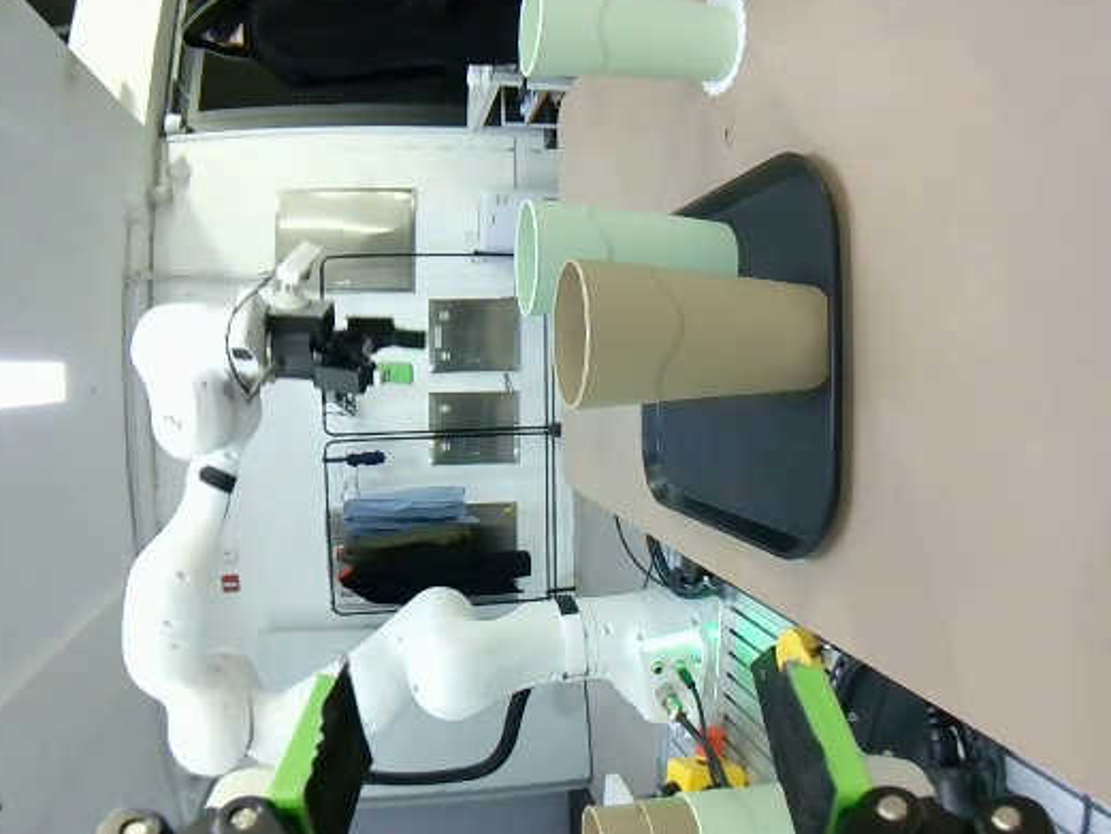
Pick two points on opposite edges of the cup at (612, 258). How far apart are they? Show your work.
True size ≈ 17.2 cm
Endpoints: (514, 258), (738, 258)
Apparent size = 738 - 514 = 224 px
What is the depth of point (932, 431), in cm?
36.0
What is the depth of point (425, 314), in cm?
451.8
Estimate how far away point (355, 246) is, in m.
4.439
